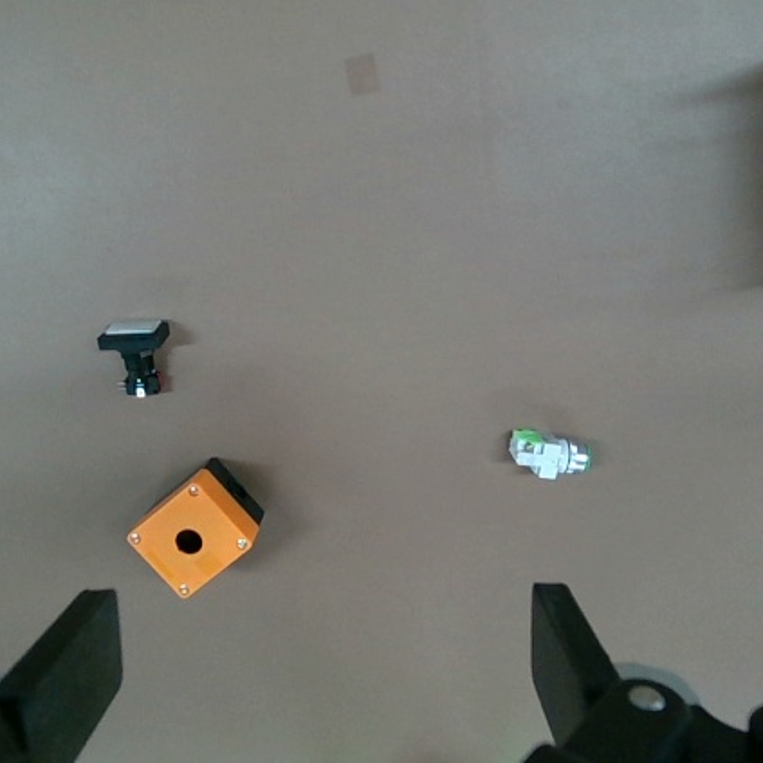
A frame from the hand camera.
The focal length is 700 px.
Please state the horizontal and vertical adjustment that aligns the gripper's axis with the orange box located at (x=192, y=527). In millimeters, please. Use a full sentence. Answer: The in-plane displacement from the gripper axis to the orange box located at (x=192, y=527) amounts to 135 mm to the left and 123 mm down.
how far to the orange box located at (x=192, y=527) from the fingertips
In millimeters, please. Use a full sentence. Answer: The orange box located at (x=192, y=527) is located 424 mm from the end effector's fingertips.
